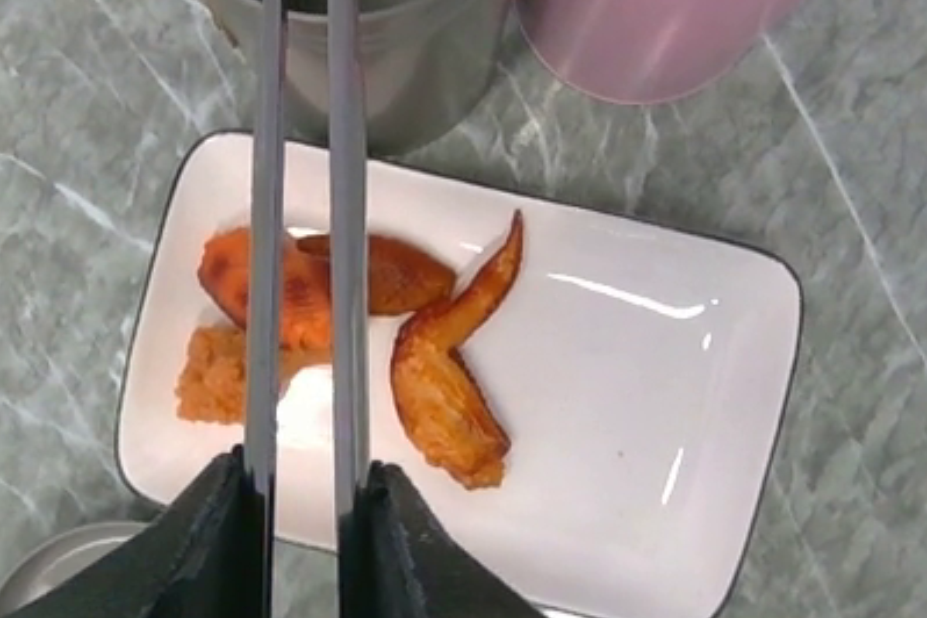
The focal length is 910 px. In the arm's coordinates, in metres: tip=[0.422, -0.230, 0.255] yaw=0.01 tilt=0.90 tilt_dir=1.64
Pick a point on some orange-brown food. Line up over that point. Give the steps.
Orange-brown food: pixel (449, 421)
Spot straight below the gripper: (379, 424)
Gap right in the picture ≈ 0.028 m
Gap up in the picture ≈ 0.002 m
Picture right, in the arm's axes = (cos(yaw), sin(yaw)) = (cos(0.01), sin(0.01)) = (1.000, 0.010)
Picture up, in the arm's axes = (-sin(yaw), cos(yaw)) = (-0.010, 1.000)
Move = gap right × picture right + gap up × picture up = 0.028 × (1.000, 0.010) + 0.002 × (-0.010, 1.000) = (0.028, 0.002) m
New position = tip + move = (0.422, -0.230) + (0.028, 0.002) = (0.450, -0.228) m
Distance to move = √(0.028² + 0.002²) = 0.028 m
Lined up before the move (within 0.02 m)? 0.028 ≥ 0.02, so no
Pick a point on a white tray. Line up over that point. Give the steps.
White tray: pixel (635, 363)
Spot straight below the gripper: (379, 424)
Gap right in the picture ≈ 0.104 m
Gap up in the picture ≈ 0.026 m
Picture right, in the arm's axes = (cos(yaw), sin(yaw)) = (cos(0.01), sin(0.01)) = (1.000, 0.010)
Picture up, in the arm's axes = (-sin(yaw), cos(yaw)) = (-0.010, 1.000)
Move = gap right × picture right + gap up × picture up = 0.104 × (1.000, 0.010) + 0.026 × (-0.010, 1.000) = (0.104, 0.027) m
New position = tip + move = (0.422, -0.230) + (0.104, 0.027) = (0.526, -0.203) m
Distance to move = √(0.104² + 0.027²) = 0.107 m
Lined up before the move (within 0.02 m)? 0.107 ≥ 0.02, so no
